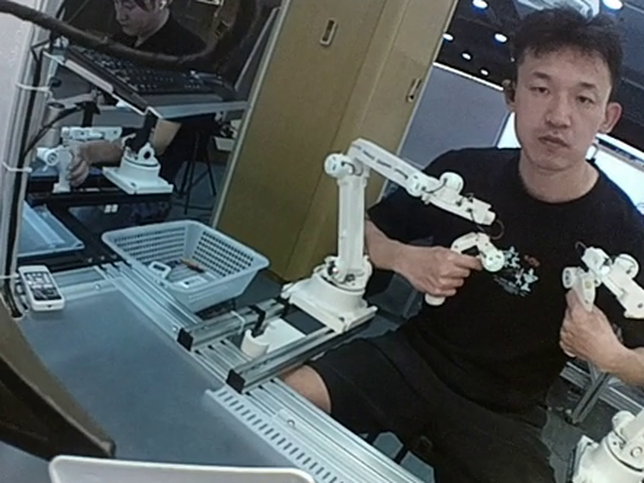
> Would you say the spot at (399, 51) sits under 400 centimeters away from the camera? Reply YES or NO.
YES
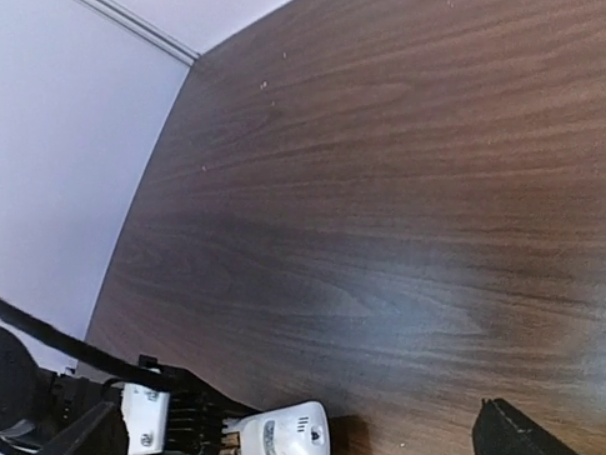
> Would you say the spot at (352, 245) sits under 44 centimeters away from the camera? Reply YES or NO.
YES
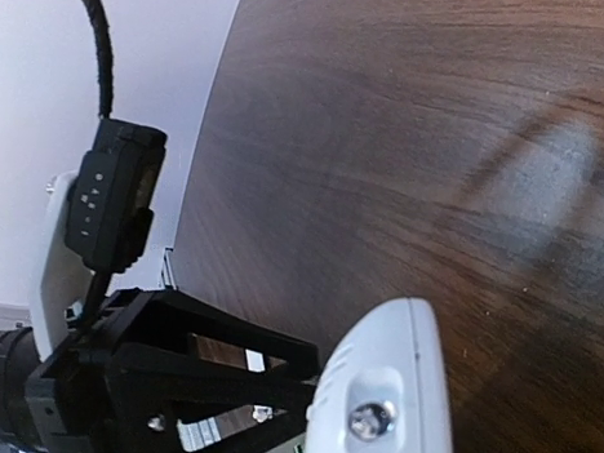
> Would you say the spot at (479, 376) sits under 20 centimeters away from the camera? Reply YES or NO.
YES
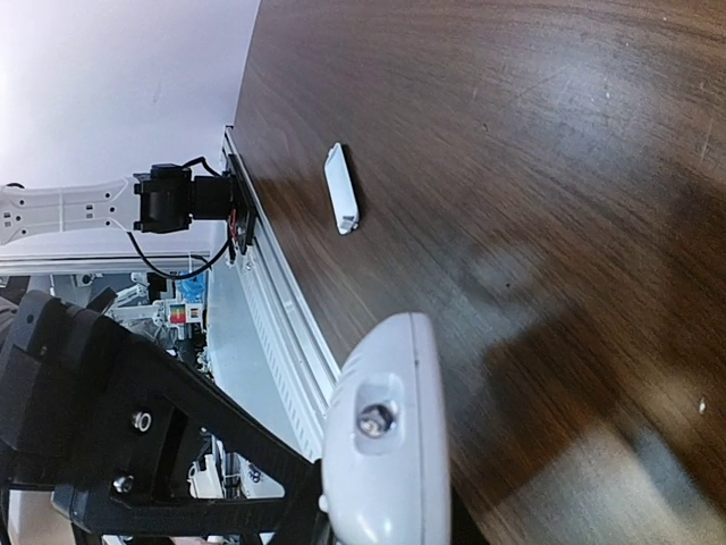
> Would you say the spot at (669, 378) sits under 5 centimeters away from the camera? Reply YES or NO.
NO
